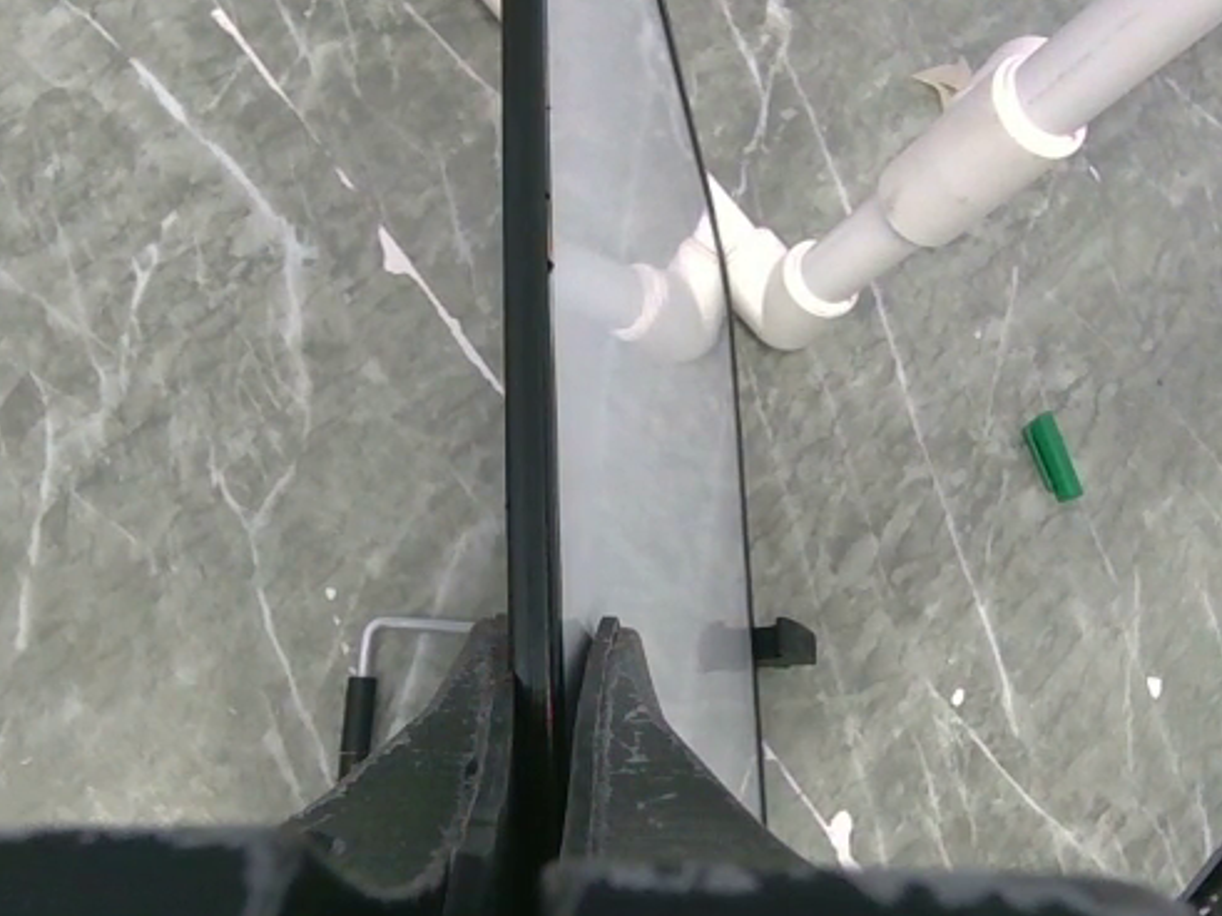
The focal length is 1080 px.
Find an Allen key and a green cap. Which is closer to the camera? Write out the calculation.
Allen key: at (367, 678), depth ~ 38.0 cm
Green cap: at (1049, 456), depth ~ 49.4 cm
Comparison: 38.0 < 49.4
Answer: Allen key
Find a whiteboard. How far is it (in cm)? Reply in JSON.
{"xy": [531, 292], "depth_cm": 13.4}
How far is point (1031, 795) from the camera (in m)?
0.46
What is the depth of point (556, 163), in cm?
14.4
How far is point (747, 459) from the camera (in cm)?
45.5
